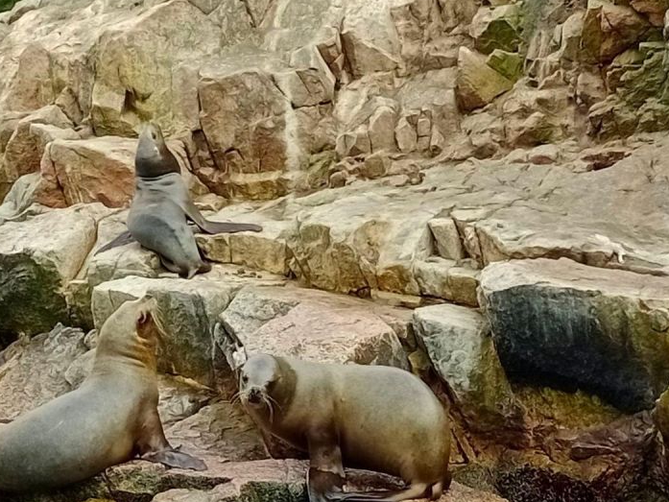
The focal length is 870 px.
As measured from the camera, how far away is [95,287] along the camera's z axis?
610cm

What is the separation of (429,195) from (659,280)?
2.35 meters

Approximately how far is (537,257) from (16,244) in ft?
13.4

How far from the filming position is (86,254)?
700 centimetres

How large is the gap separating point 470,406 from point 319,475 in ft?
4.05

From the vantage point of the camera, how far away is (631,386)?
181 inches

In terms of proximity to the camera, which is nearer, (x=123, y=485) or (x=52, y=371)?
(x=123, y=485)

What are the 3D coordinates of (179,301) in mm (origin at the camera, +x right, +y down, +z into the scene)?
(-1020, 334, 5671)

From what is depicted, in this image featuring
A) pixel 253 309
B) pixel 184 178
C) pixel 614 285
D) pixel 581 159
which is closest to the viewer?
pixel 614 285

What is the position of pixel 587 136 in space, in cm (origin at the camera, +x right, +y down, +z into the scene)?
(208, -94, 723)

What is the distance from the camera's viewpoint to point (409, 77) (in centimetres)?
873

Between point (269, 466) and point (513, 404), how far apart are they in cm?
145

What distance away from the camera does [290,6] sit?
9.48m

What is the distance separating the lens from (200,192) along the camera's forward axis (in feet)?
27.6

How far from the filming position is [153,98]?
890cm

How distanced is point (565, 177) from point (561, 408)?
2.35 meters

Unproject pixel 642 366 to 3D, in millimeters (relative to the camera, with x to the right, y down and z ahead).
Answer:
(1583, 593, 4517)

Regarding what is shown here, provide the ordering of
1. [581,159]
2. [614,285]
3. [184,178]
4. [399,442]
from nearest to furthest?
1. [399,442]
2. [614,285]
3. [581,159]
4. [184,178]

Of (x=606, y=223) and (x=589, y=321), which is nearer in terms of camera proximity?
(x=589, y=321)

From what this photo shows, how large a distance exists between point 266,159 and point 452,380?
160 inches

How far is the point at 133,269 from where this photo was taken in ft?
21.3

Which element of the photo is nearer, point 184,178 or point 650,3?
point 650,3

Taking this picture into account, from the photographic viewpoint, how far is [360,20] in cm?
892
